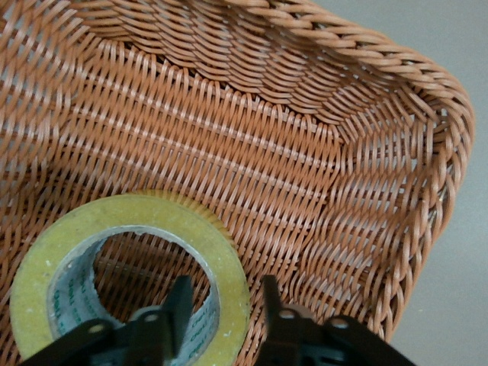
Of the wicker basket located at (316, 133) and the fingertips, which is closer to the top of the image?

The wicker basket located at (316, 133)

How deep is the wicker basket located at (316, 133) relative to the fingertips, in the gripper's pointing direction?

0.04 metres

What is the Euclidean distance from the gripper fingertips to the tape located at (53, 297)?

0.09 metres

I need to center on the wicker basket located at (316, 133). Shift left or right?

Right

